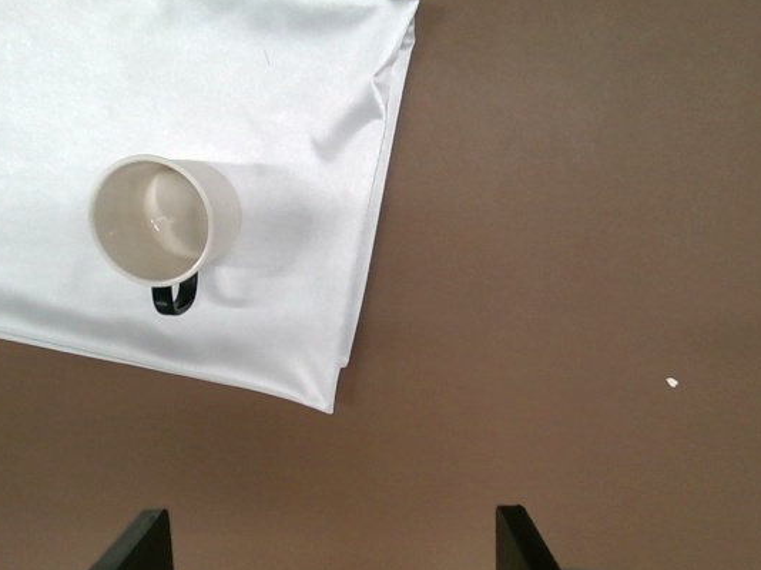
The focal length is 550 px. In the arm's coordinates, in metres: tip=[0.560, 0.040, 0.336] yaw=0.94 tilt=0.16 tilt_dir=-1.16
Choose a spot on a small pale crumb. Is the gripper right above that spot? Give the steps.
Small pale crumb: pixel (671, 384)
Going straight down, the gripper lands at: (385, 284)
Offset right in the picture ≈ 0.259 m
Offset up in the picture ≈ -0.093 m
Picture right, in the arm's axes = (cos(yaw), sin(yaw)) = (cos(0.94), sin(0.94)) = (0.590, 0.808)
Picture up, in the arm's axes = (-sin(yaw), cos(yaw)) = (-0.808, 0.590)
Move = offset right · picture right + offset up · picture up = 0.259 · (0.590, 0.808) + (-0.093) · (-0.808, 0.590) = (0.228, 0.154) m
Goal = tip + move = (0.560, 0.040) + (0.228, 0.154) = (0.788, 0.194) m
Length of the move = √(0.228² + 0.154²) = 0.275 m
Lined up (within 0.02 m)? 0.275 ≥ 0.02, so no
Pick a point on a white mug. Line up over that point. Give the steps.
White mug: pixel (164, 218)
Going straight down, the gripper lands at: (385, 284)
Offset right in the picture ≈ -0.194 m
Offset up in the picture ≈ 0.060 m
Picture right, in the arm's axes = (cos(yaw), sin(yaw)) = (cos(0.94), sin(0.94)) = (0.590, 0.808)
Picture up, in the arm's axes = (-sin(yaw), cos(yaw)) = (-0.808, 0.590)
Move = offset right · picture right + offset up · picture up = -0.194 · (0.590, 0.808) + 0.060 · (-0.808, 0.590) = (-0.163, -0.121) m
Goal = tip + move = (0.560, 0.040) + (-0.163, -0.121) = (0.397, -0.081) m
Length of the move = √((-0.163)² + (-0.121)²) = 0.203 m
Already lined up (within 0.02 m)? 0.203 ≥ 0.02, so no
